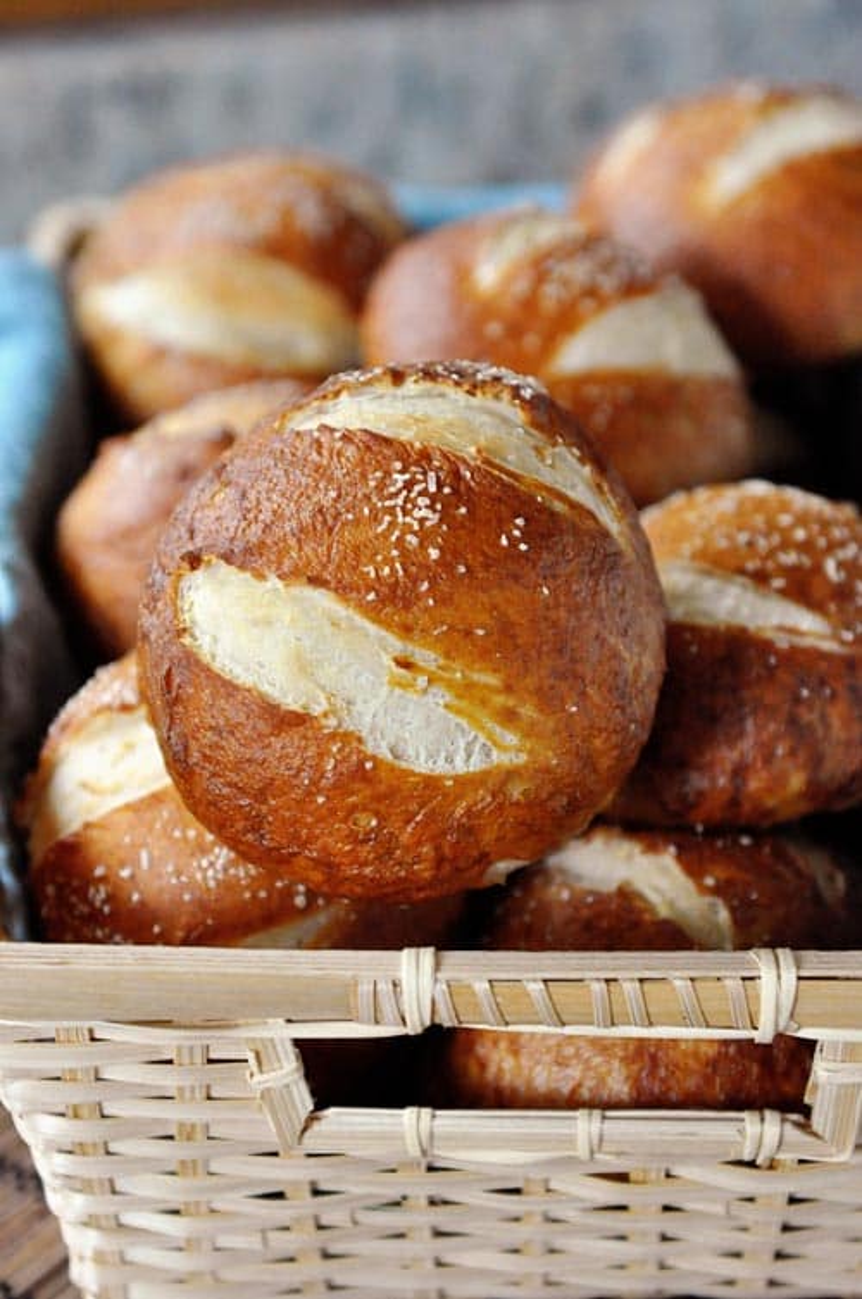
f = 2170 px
### The round bread roll seen at 406,632 and point 293,573: distance?
0.8 inches

### What's the depth of the round bread roll seen at 406,632 in this frame?
13.9 inches

### Estimate the true distance between point 178,1061 and point 535,777.
2.9 inches

